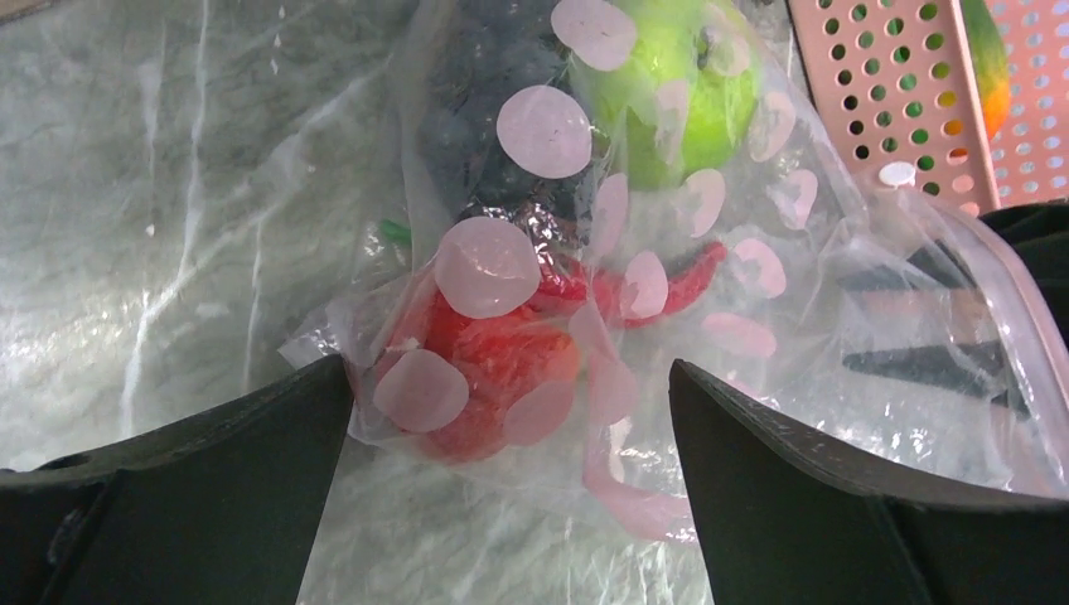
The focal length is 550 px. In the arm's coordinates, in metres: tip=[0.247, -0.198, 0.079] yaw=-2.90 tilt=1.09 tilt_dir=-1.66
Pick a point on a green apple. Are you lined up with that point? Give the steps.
Green apple: at (673, 57)
Where the gripper would land if lowered vertically: (510, 369)
Gap right in the picture ≈ 0.047 m
Gap up in the picture ≈ 0.098 m
Picture right, in the arm's axes = (cos(yaw), sin(yaw)) = (cos(-2.90), sin(-2.90)) = (-0.971, -0.239)
Picture up, in the arm's axes = (-sin(yaw), cos(yaw)) = (0.239, -0.971)
Move = gap right × picture right + gap up × picture up = 0.047 × (-0.971, -0.239) + 0.098 × (0.239, -0.971) = (-0.022, -0.106) m
Goal = tip + move = (0.247, -0.198) + (-0.022, -0.106) = (0.225, -0.304) m
Distance to move = √((-0.022)² + (-0.106)²) = 0.108 m
Lined up (within 0.02 m)? 0.108 ≥ 0.02, so no
